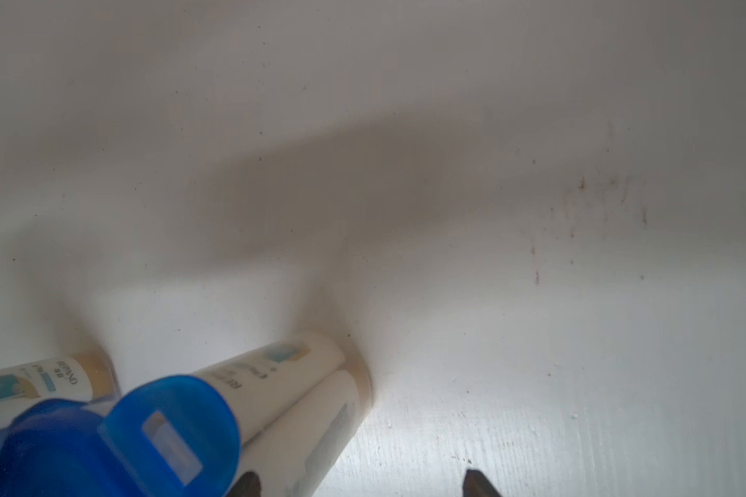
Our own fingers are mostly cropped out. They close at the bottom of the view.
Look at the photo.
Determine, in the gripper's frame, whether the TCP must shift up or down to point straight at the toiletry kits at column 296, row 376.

down

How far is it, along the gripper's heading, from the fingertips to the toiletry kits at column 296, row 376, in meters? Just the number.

0.074

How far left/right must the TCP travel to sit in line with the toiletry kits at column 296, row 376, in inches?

left: 1.2

